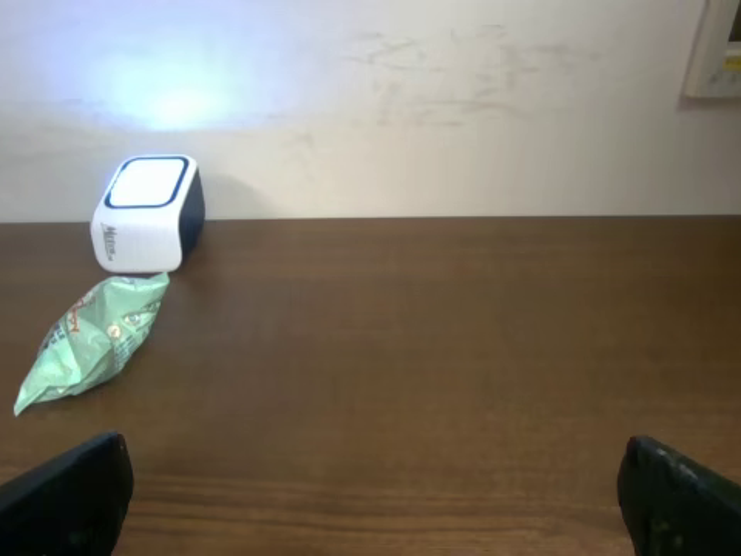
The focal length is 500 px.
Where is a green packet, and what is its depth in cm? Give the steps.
Pixel: (93, 340)
Edges: (63, 316), (117, 371)
Size in pixels = √((117 - 63)² + (371 - 316)²) = 77 px
Real size ≈ 5.4 cm
Depth = focal length × real size / size in pixels = 500 × 5.4 / 77 = 35.1 cm
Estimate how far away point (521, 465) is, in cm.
29.9
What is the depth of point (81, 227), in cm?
63.2
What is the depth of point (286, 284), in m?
0.495
